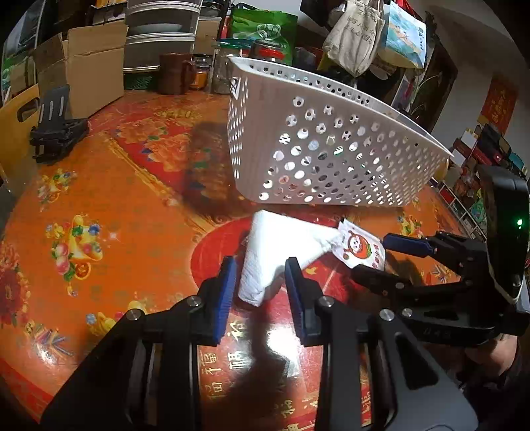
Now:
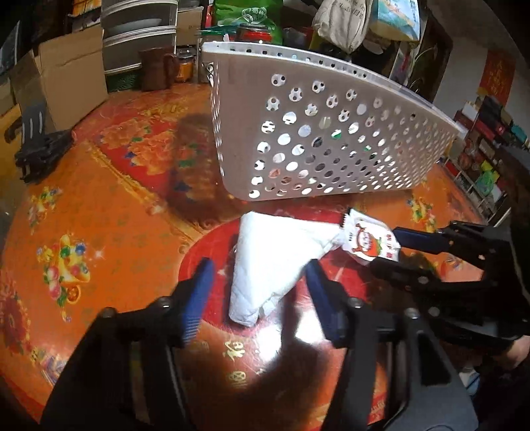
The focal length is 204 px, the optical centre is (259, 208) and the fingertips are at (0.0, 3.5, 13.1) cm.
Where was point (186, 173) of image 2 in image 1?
[201, 174]
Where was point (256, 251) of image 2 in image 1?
[267, 242]
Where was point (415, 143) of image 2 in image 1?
[406, 164]
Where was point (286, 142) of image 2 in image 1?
[297, 153]
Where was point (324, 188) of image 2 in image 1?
[323, 197]
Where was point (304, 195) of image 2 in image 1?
[306, 202]
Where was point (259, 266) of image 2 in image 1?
[269, 253]
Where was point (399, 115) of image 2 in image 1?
[393, 139]
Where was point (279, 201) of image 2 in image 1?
[284, 205]
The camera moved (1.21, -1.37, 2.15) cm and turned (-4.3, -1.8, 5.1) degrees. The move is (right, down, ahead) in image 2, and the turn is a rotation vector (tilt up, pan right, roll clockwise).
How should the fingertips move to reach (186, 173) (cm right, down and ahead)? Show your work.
Match in image 1: (201, 174)
Lens distortion: too large to triangulate
Depth ~ 19.9 cm
Right of the camera ~ -7.5 cm
Down from the camera ~ -3.7 cm
Offset = (right, down, depth) - fingertips = (-7.5, -3.7, 19.9) - (0.0, 3.5, 13.1) = (-7.5, -7.2, 6.8) cm
Is that point where the fingertips would close? no
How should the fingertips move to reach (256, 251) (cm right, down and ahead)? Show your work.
Match in image 1: (267, 242)
Lens distortion: small
With the camera's turn undone = (267, 242) rotated by (4.3, 1.8, -5.1) degrees = (276, 225)
Disparity in y = 225 - 251 = -26 px
Pixels from centre = 225 - 208 = 17 px
Depth = (focal length * move down - pixels from centre * move ahead) / disparity = (204 * (-1.37) - 17 * 2.15) / (-26) = (-279.48 - 36.55) / (-26) = -316.03 / (-26) = 12.2 cm
Right of the camera = (x - centre x) * depth / focal length = (256 - 259) * 12.2 / 204 = -0.2 cm
Down from the camera = (y - centre y) * depth / focal length = (251 - 208) * 12.2 / 204 = 2.6 cm
Offset = (right, down, depth) - fingertips = (-0.2, 2.6, 12.2) - (0.0, 3.5, 13.1) = (-0.2, -0.9, -0.9) cm
Is that point where the fingertips would close? maybe
